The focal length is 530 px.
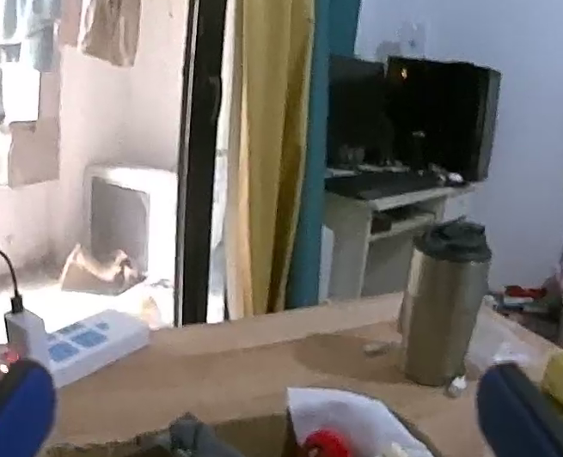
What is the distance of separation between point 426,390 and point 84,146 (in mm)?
2326

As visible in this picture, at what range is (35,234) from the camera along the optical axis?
2511 millimetres

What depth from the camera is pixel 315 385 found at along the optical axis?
547 millimetres

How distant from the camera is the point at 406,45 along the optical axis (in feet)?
6.942

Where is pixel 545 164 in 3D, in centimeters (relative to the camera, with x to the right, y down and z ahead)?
(112.7, -26.8, 203.6)

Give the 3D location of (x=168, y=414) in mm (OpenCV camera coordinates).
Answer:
(-108, 179, 475)

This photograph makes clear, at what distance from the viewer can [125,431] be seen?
43.9 cm

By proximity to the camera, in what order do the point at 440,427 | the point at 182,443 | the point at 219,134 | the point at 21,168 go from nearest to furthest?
the point at 182,443 < the point at 440,427 < the point at 219,134 < the point at 21,168

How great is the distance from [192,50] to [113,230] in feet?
4.984

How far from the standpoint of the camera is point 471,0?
2034 mm

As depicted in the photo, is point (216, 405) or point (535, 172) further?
point (535, 172)

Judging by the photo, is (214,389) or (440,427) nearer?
(440,427)

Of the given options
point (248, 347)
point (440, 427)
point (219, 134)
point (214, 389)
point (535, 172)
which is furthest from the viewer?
point (535, 172)

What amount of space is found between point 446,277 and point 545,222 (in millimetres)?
1862

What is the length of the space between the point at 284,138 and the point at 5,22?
106.4 cm

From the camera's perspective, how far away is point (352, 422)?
0.370 metres

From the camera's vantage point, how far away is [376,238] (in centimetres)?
153.3

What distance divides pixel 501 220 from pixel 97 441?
82.14 inches

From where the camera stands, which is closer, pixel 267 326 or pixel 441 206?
pixel 267 326

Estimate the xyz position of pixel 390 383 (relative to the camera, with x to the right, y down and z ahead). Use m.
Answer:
(0.121, 0.170, 0.555)

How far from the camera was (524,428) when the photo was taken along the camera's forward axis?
90 mm

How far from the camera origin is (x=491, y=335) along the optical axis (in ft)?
1.826

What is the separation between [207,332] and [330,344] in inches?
6.01
